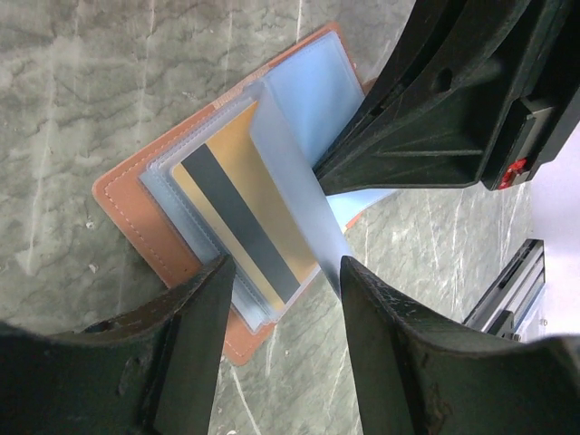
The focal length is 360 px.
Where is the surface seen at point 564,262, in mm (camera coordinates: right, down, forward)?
(440, 68, 561)

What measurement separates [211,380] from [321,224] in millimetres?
89

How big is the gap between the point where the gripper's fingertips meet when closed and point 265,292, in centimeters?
2.9

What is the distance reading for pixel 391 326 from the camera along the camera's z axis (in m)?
0.08

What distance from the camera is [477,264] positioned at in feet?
1.24

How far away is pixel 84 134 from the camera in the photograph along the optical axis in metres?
0.12

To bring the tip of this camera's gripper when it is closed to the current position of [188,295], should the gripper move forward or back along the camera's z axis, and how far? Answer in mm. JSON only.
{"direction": "back", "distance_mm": 53}

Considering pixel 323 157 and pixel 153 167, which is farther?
pixel 323 157

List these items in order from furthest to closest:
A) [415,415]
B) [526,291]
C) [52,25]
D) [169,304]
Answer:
1. [526,291]
2. [52,25]
3. [169,304]
4. [415,415]

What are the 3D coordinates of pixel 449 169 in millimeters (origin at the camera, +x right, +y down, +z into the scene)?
(80, -25, 177)

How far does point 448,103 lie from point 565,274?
58.0cm

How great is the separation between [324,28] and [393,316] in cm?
17.3

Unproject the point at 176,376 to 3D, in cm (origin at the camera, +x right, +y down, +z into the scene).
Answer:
(-2.4, 3.3, 7.4)

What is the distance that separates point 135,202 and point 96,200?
1.3cm

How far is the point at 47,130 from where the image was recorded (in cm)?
11.3

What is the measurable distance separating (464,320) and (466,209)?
0.375ft

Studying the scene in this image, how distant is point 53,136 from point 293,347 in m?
0.15

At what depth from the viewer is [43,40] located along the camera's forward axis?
0.364ft

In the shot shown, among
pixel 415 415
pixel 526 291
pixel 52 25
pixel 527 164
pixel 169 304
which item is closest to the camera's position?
pixel 415 415

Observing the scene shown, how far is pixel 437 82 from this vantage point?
133 mm

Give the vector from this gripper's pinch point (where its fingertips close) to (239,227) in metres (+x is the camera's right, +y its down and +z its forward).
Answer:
(-0.023, -0.016, 0.008)

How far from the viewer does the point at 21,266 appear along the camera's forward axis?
11.0 cm

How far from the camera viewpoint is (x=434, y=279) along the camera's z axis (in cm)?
30.7

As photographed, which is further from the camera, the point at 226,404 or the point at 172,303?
the point at 226,404

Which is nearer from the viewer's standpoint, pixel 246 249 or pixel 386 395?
pixel 386 395

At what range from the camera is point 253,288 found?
0.17m

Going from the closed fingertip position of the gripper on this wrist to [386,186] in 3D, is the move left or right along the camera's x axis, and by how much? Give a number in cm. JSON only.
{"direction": "right", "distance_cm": 4.9}
